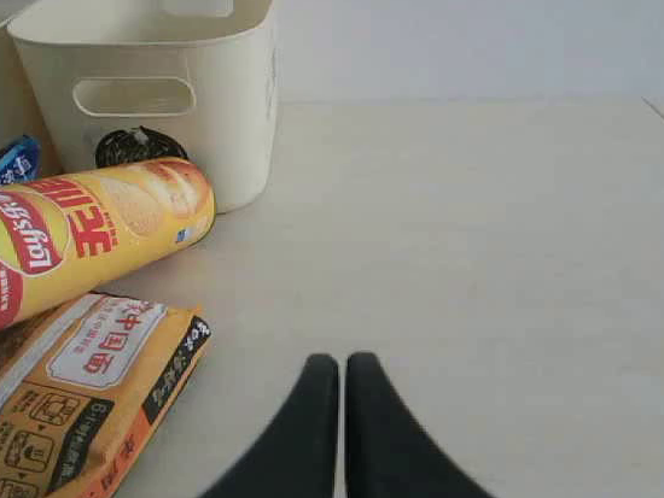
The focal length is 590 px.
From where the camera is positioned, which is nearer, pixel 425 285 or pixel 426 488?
pixel 426 488

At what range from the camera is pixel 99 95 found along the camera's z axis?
0.44m

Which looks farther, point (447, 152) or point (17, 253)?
point (447, 152)

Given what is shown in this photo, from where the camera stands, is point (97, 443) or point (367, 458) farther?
point (97, 443)

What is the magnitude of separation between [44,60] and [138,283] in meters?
0.16

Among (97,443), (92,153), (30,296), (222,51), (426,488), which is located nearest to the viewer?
(426,488)

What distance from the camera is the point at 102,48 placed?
0.39 m

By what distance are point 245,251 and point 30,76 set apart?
0.19 meters

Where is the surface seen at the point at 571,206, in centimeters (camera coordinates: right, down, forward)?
(19.8, -3.5, 48.6)

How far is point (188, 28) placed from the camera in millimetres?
609

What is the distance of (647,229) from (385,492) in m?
0.46

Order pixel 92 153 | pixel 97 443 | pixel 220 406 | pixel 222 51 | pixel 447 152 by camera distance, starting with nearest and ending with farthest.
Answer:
pixel 97 443
pixel 220 406
pixel 222 51
pixel 92 153
pixel 447 152

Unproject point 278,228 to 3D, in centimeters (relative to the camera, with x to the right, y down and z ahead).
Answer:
(-4.2, -1.6, 46.7)

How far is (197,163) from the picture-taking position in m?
0.45

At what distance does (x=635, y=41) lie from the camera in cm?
62.8

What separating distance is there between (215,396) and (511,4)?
1.625 ft

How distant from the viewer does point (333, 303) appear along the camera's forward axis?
0.40 meters

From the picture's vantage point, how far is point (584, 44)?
631 mm

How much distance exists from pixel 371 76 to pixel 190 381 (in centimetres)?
42.5

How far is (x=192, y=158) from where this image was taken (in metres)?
0.45

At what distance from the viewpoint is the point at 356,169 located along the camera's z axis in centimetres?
54.4

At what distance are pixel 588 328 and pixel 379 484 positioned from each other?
0.34 metres

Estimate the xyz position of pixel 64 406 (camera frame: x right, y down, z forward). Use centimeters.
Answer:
(-12.1, 7.1, 27.7)
